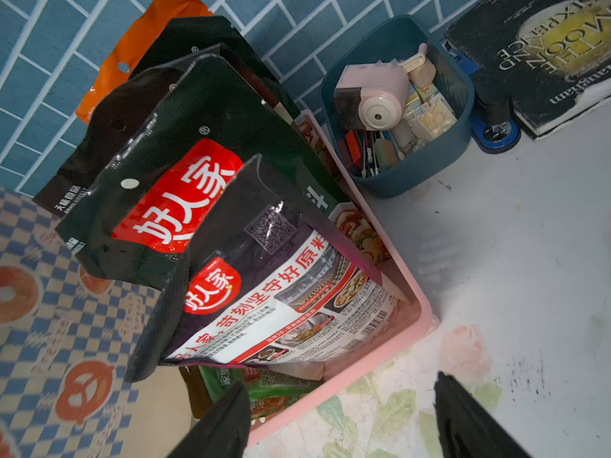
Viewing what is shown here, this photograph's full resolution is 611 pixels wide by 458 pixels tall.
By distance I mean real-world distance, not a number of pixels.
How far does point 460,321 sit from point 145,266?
29.2cm

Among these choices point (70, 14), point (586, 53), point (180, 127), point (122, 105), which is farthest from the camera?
point (70, 14)

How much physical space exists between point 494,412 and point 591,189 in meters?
0.210

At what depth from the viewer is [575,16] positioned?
26.6 centimetres

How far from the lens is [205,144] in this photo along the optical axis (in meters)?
0.177

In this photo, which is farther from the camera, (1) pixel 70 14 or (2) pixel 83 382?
(1) pixel 70 14

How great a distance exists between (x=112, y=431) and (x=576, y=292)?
1.473 ft

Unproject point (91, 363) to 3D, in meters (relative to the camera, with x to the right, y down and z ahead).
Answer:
(-0.214, 0.128, 0.289)

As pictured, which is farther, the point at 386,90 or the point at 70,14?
the point at 70,14

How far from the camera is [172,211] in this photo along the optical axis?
0.207 m

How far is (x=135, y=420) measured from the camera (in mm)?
296

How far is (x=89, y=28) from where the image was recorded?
0.413 metres

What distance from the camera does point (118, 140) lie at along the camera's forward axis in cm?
23.2

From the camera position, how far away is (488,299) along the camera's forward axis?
23.6 cm

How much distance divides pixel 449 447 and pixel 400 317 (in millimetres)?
225

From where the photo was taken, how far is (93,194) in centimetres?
18.1

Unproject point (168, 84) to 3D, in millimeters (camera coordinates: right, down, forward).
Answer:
(-95, -94, 200)

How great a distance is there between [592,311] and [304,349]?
0.794 ft

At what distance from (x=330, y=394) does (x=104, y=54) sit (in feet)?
1.773

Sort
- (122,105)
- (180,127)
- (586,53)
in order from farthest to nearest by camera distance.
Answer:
1. (586,53)
2. (122,105)
3. (180,127)

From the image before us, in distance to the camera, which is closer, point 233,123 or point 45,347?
point 233,123

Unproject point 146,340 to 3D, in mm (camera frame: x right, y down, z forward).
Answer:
(-96, 64, 171)

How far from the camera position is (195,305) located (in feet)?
0.538
